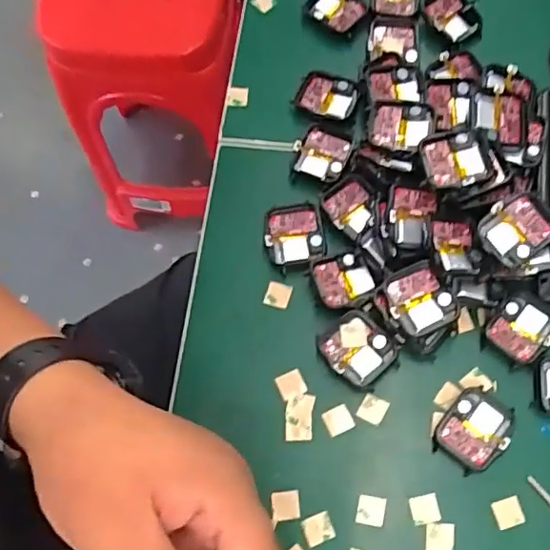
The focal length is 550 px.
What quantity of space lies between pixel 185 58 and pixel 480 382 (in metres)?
0.71

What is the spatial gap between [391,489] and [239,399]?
0.11 m

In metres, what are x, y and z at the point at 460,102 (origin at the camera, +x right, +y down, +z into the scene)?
(0.126, -0.115, 0.376)

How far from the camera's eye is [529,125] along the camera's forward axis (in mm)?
369

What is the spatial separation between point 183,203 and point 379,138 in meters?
0.78

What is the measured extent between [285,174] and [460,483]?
23.6cm

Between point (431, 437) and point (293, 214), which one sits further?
point (293, 214)

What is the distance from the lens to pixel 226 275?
37.4 cm

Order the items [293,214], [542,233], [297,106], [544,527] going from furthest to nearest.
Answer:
[297,106] → [293,214] → [542,233] → [544,527]

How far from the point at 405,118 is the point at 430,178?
5.2 centimetres

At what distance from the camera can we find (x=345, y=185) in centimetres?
38.0

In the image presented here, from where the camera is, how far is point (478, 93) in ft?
1.21

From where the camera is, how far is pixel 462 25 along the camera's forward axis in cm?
43.7

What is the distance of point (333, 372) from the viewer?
13.10 inches

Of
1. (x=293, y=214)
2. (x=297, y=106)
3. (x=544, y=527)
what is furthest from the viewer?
(x=297, y=106)

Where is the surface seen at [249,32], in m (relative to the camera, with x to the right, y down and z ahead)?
(-0.016, -0.188, 0.475)

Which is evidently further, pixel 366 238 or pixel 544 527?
pixel 366 238

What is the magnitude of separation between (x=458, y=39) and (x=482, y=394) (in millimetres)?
278

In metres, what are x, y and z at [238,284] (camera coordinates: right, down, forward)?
(-0.022, 0.008, 0.370)

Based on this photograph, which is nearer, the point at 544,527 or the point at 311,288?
the point at 544,527

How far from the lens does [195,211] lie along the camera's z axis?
111.6cm

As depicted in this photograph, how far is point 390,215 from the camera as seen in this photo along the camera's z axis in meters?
0.34

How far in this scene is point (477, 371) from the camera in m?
0.33
